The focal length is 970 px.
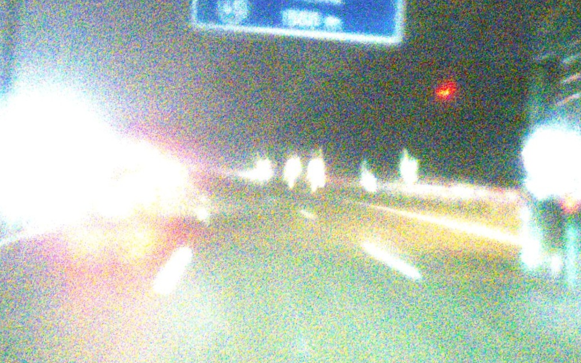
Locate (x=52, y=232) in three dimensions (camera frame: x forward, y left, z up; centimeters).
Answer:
(2399, 591, -121)

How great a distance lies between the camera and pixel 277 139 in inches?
1194

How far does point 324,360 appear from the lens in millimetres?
7961

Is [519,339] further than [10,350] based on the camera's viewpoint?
Yes

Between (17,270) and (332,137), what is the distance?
16.8 meters

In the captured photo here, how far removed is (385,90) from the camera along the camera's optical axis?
99.3 ft

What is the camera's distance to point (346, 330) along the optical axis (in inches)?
365

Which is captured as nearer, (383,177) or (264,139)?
(264,139)

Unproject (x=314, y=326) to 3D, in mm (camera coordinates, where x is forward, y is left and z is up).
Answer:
(9502, -236, -1355)

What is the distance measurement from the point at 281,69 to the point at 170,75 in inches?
135

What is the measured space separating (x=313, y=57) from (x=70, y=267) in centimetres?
1640

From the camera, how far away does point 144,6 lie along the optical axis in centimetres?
2945

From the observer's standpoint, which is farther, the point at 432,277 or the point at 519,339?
the point at 432,277

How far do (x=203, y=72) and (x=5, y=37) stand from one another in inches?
241

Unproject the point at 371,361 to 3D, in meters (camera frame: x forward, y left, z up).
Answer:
(7.91, -0.67, -1.40)

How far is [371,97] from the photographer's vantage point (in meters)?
30.2

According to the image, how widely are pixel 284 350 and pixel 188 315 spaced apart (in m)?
2.16

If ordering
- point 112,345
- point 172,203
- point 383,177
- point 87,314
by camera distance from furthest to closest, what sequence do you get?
point 383,177 > point 172,203 > point 87,314 > point 112,345

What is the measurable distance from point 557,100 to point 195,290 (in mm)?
5086

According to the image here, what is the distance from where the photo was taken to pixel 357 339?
8.80 meters

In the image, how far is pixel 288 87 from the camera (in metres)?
30.1

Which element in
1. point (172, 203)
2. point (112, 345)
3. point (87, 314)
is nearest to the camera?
point (112, 345)

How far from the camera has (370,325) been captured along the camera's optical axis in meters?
9.80
